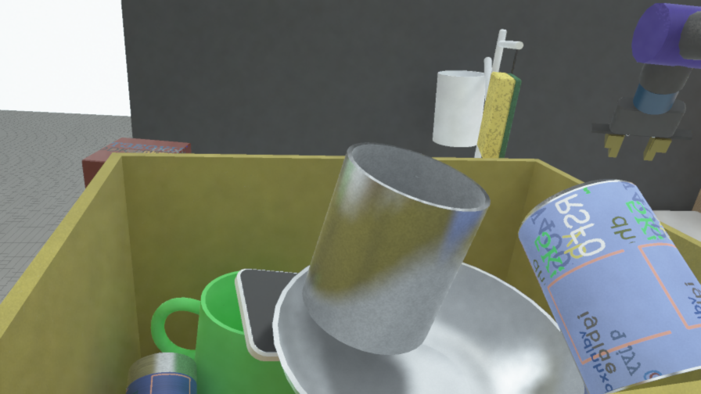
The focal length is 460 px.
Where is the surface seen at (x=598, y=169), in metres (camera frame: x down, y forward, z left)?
(-0.058, 0.963, -0.516)

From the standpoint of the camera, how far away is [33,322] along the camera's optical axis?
0.199 meters

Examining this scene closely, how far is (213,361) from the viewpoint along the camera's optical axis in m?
0.329

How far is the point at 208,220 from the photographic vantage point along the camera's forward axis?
1.335 feet

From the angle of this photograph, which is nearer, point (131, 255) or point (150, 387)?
point (150, 387)

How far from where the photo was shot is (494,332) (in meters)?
0.338

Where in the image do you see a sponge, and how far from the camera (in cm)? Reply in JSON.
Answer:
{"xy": [498, 114], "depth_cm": 50.6}

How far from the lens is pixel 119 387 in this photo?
35.4 centimetres

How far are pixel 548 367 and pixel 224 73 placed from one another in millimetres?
655

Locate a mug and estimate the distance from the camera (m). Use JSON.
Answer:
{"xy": [458, 108], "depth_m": 0.744}

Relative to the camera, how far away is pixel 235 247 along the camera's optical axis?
1.389ft

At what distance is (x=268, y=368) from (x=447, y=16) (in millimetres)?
672

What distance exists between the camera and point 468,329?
34.7 cm

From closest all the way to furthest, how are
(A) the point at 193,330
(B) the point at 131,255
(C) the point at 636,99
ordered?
(B) the point at 131,255 < (A) the point at 193,330 < (C) the point at 636,99

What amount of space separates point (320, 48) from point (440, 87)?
210 mm

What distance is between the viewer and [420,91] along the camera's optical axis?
834mm

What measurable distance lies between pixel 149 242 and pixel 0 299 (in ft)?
6.019

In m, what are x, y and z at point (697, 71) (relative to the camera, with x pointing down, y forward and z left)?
(-0.249, 0.916, -0.688)

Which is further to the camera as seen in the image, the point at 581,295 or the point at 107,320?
the point at 107,320
